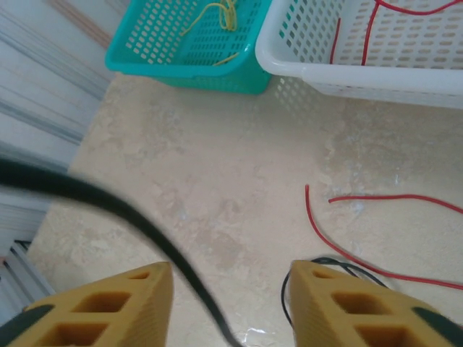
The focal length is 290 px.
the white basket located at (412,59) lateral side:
right
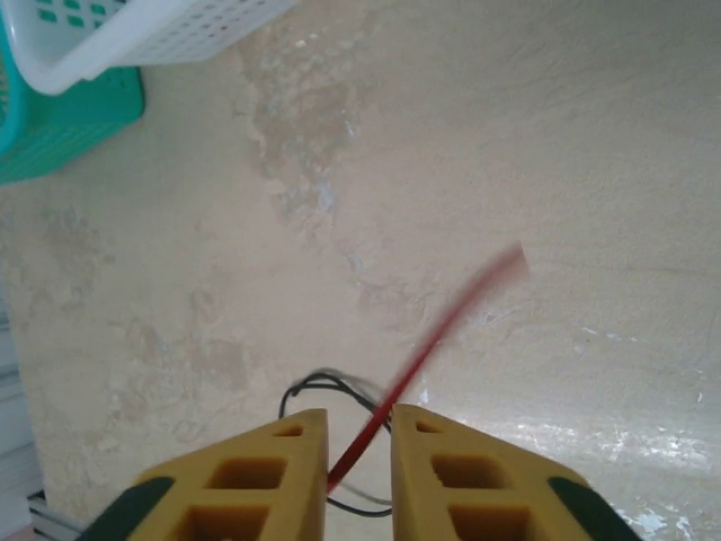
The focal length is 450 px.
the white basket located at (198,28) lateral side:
left
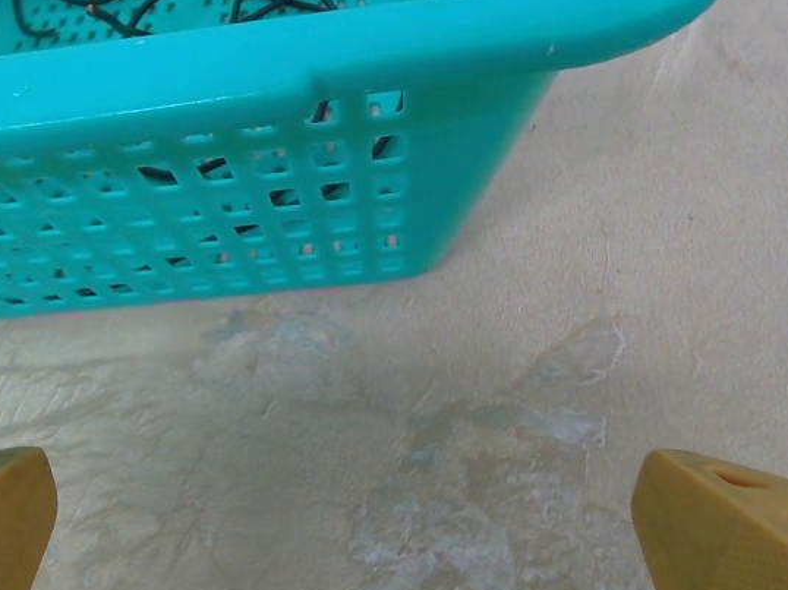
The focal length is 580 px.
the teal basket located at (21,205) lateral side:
left
